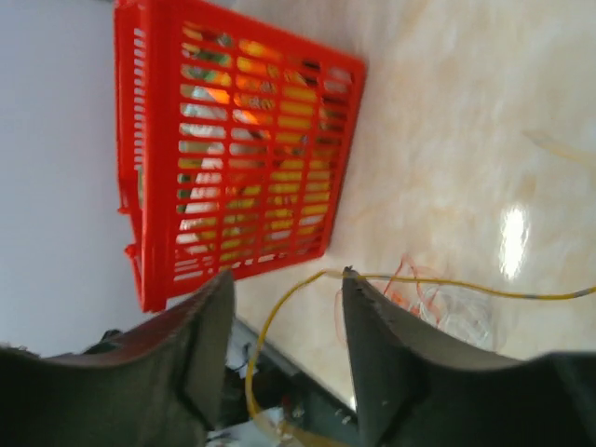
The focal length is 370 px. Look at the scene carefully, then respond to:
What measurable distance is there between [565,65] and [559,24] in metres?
0.029

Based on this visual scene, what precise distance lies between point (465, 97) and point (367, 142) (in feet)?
0.427

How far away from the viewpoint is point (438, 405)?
0.054 meters

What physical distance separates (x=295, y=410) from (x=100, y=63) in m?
0.775

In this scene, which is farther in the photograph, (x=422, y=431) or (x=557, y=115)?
(x=557, y=115)

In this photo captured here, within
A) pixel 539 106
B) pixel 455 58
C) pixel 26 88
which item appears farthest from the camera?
pixel 26 88

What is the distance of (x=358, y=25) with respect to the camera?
0.425 m

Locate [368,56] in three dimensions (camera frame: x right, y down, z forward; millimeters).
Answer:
(80, -193, 412)

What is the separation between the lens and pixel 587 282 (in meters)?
0.234

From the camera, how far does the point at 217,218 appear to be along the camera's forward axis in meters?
0.379

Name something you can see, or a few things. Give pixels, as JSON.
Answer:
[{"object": "yellow wire", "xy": [447, 282]}]

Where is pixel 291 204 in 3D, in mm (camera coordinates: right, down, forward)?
(-8, -26, 426)

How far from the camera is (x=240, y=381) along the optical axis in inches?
23.82

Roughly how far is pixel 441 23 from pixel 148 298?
378 millimetres

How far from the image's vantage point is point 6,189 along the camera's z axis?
0.691m

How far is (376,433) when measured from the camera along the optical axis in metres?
0.089

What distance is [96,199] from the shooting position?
76.5 centimetres

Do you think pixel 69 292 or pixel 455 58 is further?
pixel 69 292
